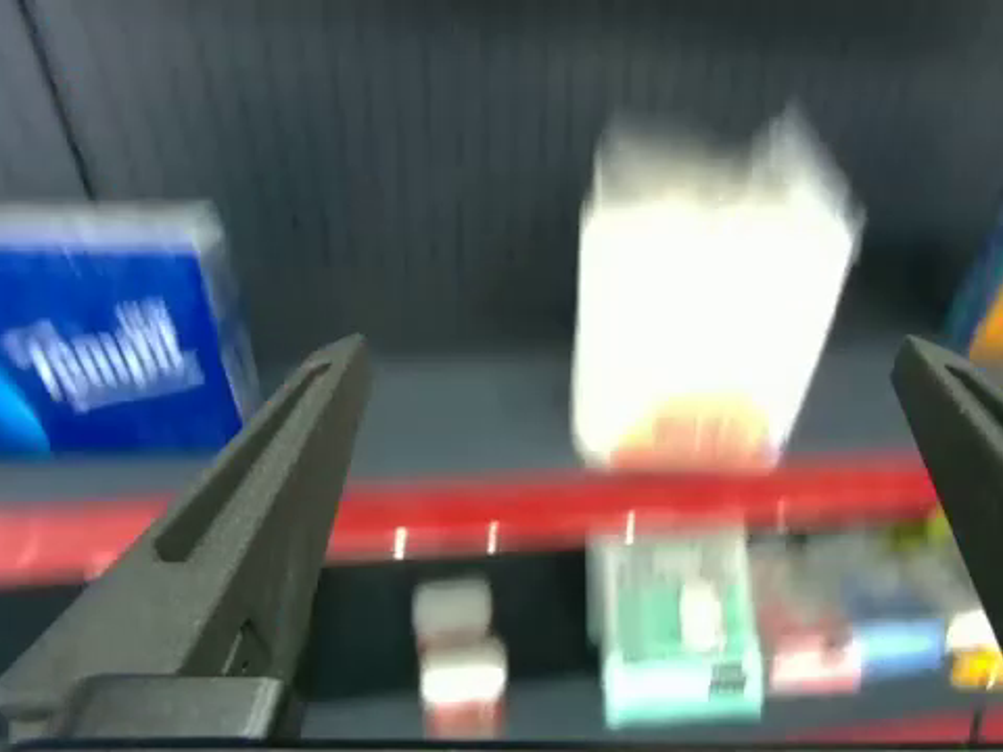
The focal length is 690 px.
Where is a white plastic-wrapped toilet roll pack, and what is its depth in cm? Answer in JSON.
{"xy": [717, 228], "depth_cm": 36.3}
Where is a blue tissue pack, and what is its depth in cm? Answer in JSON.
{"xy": [80, 333], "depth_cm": 37.8}
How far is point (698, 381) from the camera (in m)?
0.426
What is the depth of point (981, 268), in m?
0.604
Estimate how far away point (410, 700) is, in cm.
71.2
